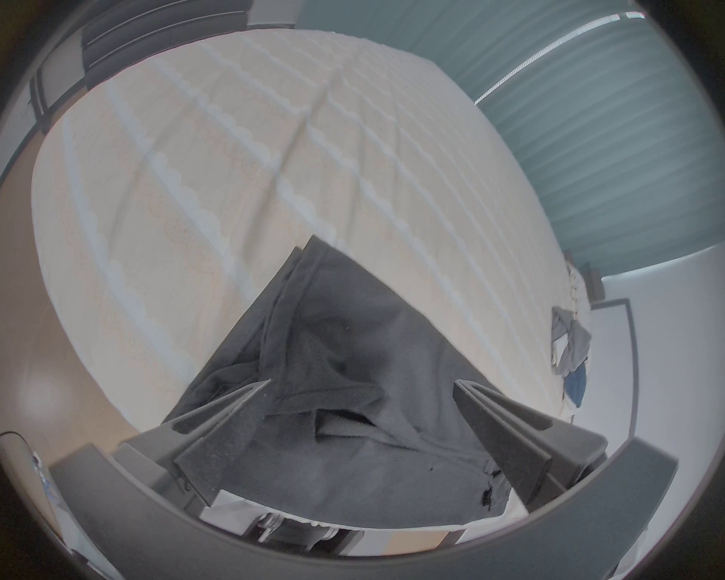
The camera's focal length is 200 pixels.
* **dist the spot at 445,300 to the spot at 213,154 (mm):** 278
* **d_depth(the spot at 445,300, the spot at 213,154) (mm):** 97
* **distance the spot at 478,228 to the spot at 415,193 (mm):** 150
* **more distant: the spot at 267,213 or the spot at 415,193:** spot at 415,193
